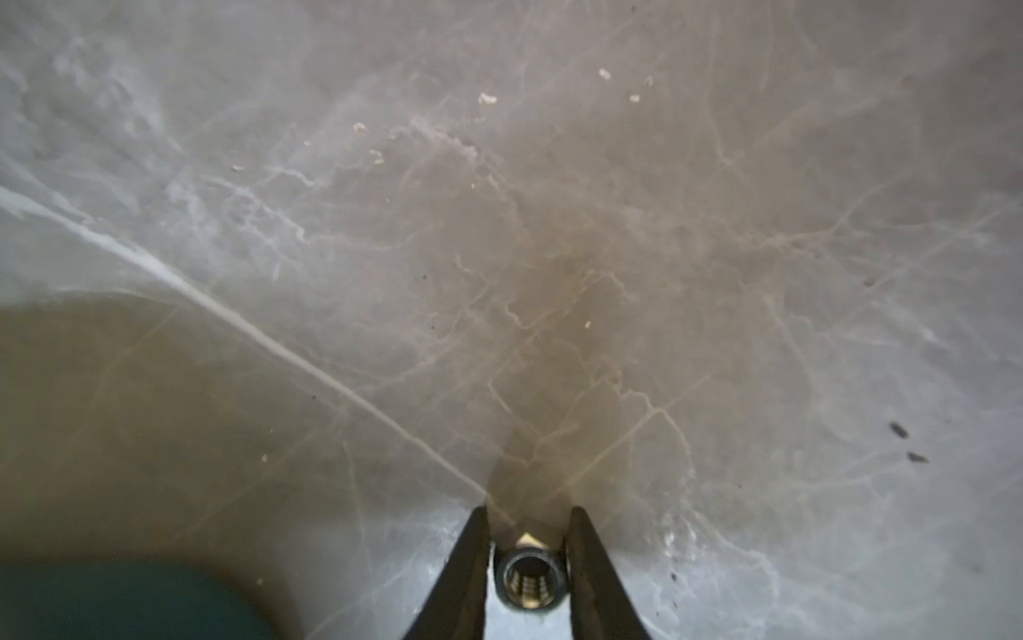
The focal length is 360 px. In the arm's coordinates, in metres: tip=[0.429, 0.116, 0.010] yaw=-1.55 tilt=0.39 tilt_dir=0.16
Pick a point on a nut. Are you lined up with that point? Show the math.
Nut: pixel (529, 576)
Going straight down, the gripper lands at: (521, 514)
Gap right in the picture ≈ 0.003 m
Gap up in the picture ≈ -0.013 m
Picture right, in the arm's axes = (cos(yaw), sin(yaw)) = (cos(-1.55), sin(-1.55)) = (0.021, -1.000)
Picture up, in the arm's axes = (-sin(yaw), cos(yaw)) = (1.000, 0.021)
Move = gap right × picture right + gap up × picture up = 0.003 × (0.021, -1.000) + (-0.013) × (1.000, 0.021) = (-0.013, -0.003) m
Goal = tip + move = (0.429, 0.116) + (-0.013, -0.003) = (0.416, 0.113) m
Distance to move = √((-0.013)² + (-0.003)²) = 0.013 m
Lined up (within 0.02 m)? 0.013 < 0.02, so yes
